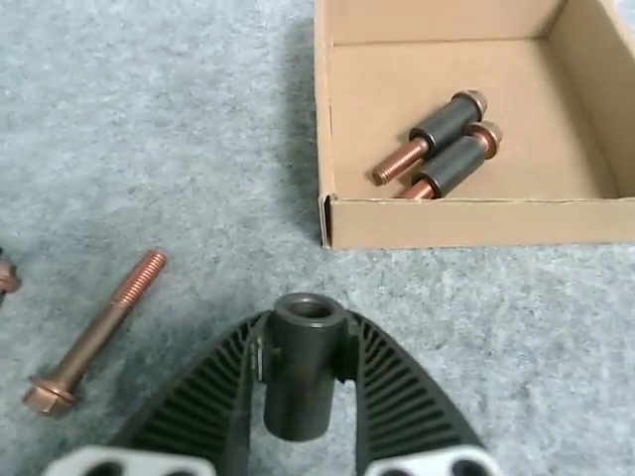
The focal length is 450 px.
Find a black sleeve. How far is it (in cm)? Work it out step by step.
Location: (298, 393)
Edges: (302, 442), (309, 293)
Apparent size = sqrt((309 - 302)^2 + (442 - 293)^2) = 149 px
Real size: about 4.1 cm
Depth = focal length * real size / apparent size = 450 * 4.1 / 149 = 12.4 cm
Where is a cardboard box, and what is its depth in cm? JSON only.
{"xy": [477, 220], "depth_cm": 18.2}
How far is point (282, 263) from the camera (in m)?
0.197
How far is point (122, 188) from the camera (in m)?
0.221
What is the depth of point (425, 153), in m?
0.221
